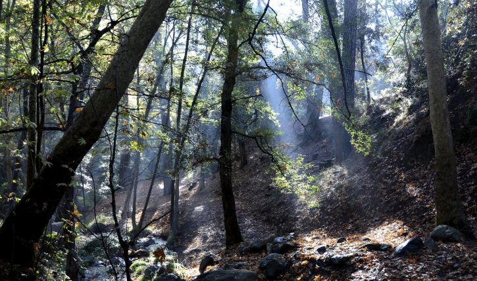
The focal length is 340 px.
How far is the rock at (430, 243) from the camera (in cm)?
610.5
